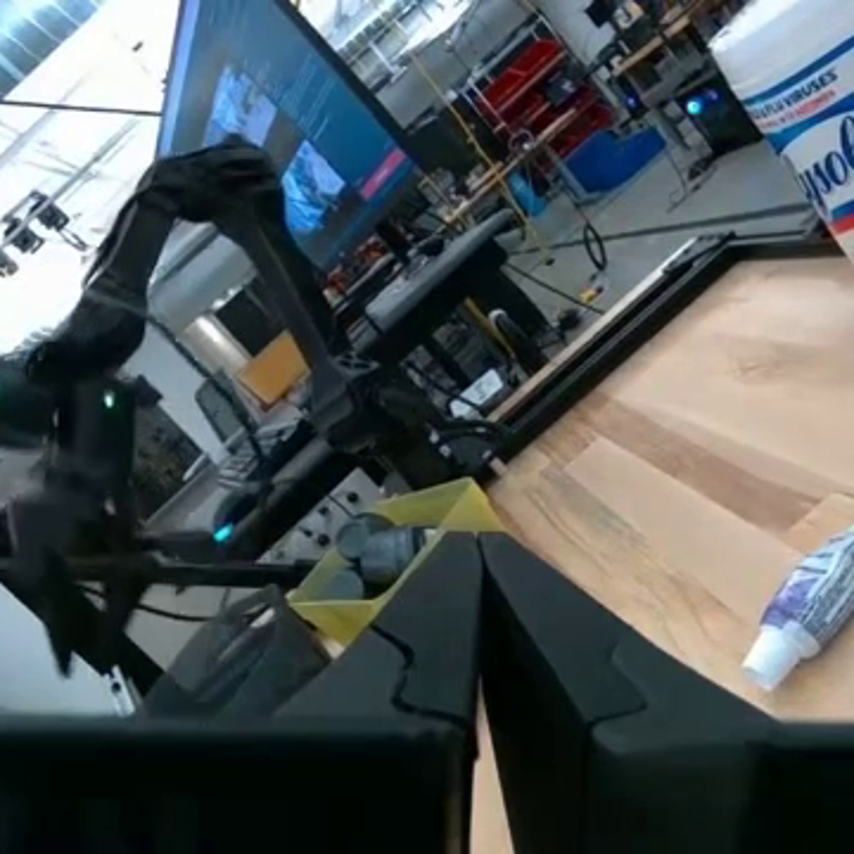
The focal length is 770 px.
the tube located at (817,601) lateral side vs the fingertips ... right
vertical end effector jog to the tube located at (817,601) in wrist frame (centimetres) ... down: 12.3
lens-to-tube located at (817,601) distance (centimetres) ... 32.0
